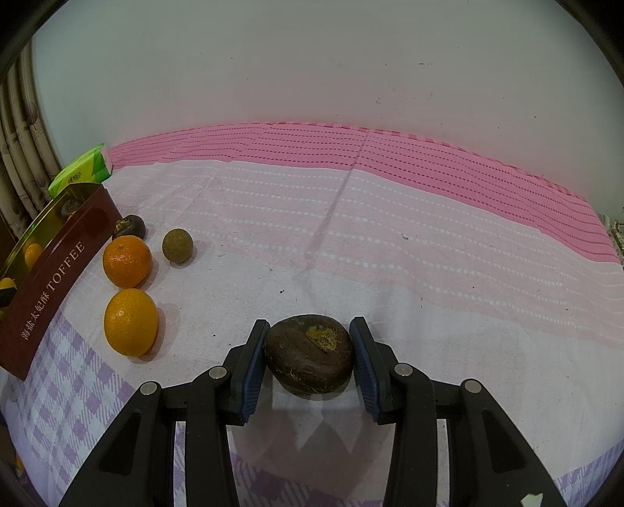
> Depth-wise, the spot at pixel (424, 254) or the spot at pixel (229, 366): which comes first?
Pretty sure it's the spot at pixel (229, 366).
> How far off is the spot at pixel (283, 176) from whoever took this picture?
Roughly 230 mm from the viewpoint.
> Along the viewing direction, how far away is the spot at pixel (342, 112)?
It's roughly 312 mm from the lens.
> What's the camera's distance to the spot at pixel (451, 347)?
114 mm, roughly.
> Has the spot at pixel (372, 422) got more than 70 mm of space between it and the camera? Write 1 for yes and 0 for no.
1
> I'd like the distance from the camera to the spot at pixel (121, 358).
About 111 mm from the camera.
